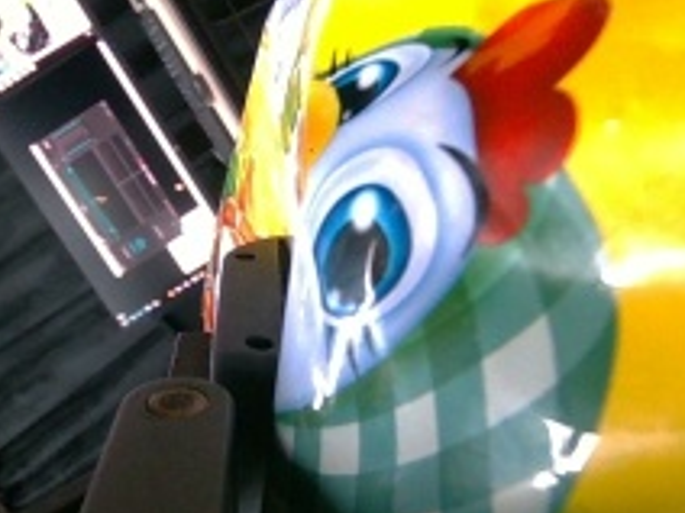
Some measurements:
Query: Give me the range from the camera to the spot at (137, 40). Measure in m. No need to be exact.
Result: 1.68
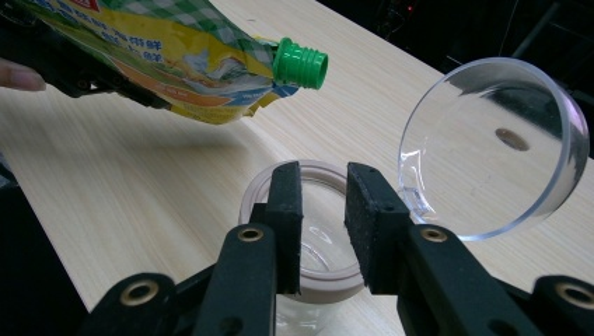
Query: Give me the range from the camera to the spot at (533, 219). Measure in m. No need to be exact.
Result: 0.11
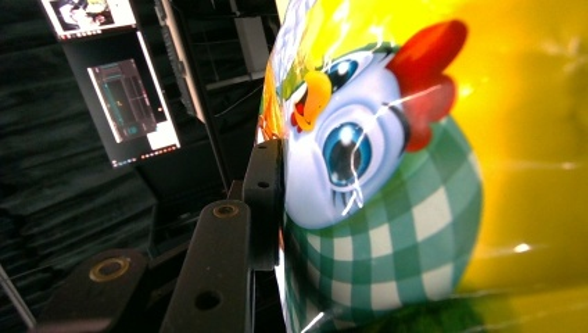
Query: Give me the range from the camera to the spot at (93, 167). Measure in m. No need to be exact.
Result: 1.89
